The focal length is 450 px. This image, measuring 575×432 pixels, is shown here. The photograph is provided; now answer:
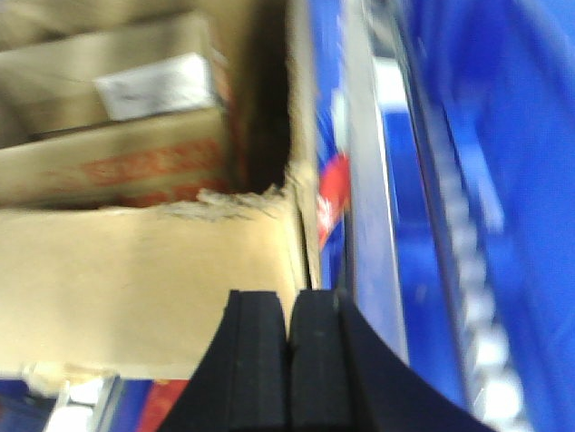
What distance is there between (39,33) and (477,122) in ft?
1.385

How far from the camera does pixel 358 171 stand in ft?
1.384

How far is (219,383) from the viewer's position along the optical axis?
7.8 cm

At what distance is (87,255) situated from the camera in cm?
19.7

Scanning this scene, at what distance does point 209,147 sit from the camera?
30.5 cm

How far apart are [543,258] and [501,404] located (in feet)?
0.343

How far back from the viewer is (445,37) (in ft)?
1.587

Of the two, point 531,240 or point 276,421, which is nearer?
point 276,421

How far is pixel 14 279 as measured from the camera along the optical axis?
211 mm

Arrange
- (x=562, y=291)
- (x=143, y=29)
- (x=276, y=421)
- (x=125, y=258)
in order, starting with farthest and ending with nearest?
1. (x=143, y=29)
2. (x=562, y=291)
3. (x=125, y=258)
4. (x=276, y=421)

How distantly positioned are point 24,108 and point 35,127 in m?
0.019

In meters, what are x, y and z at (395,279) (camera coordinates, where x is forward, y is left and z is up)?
(0.349, -0.084, -0.049)

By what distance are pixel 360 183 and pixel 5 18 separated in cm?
33.2

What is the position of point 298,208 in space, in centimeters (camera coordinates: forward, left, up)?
(17.6, -0.4, 0.3)

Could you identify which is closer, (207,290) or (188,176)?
(207,290)

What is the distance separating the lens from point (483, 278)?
37.3 cm

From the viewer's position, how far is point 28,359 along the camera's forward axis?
279mm

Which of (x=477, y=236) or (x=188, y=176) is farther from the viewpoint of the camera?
(x=477, y=236)

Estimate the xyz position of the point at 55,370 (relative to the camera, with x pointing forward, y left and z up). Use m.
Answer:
(0.287, 0.145, -0.097)

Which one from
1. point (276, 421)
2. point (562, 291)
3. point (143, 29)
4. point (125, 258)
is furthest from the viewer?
point (143, 29)

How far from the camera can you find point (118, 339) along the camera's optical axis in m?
0.253

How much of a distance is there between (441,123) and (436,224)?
143 mm

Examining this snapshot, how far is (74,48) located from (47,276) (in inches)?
9.56
